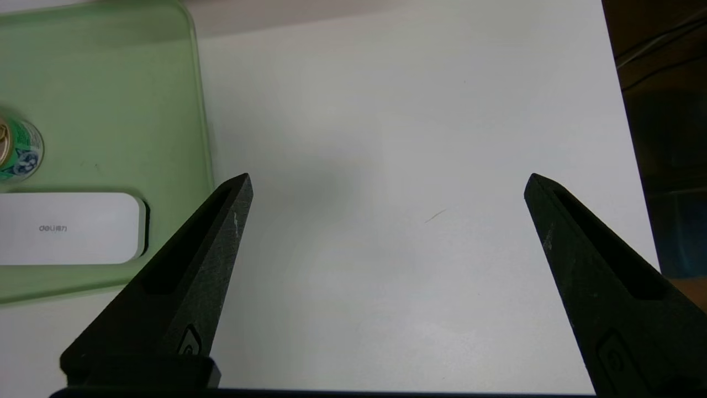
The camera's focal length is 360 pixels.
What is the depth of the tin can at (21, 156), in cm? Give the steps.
Real size ≈ 5.5 cm
Endpoints: (21, 119), (21, 180)
Size in pixels = 180 - 119 = 61 px
Depth = focal length × real size / size in pixels = 360 × 5.5 / 61 = 32.5 cm
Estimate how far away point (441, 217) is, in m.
0.34
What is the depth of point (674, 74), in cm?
120.6
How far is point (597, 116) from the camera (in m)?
0.35
